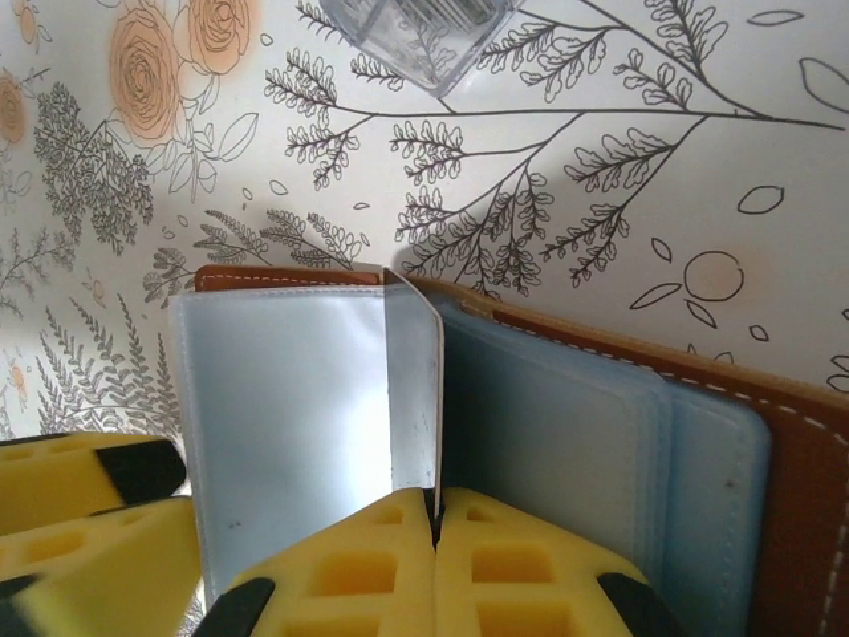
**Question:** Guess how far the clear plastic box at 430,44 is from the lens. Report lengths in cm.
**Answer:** 10.7

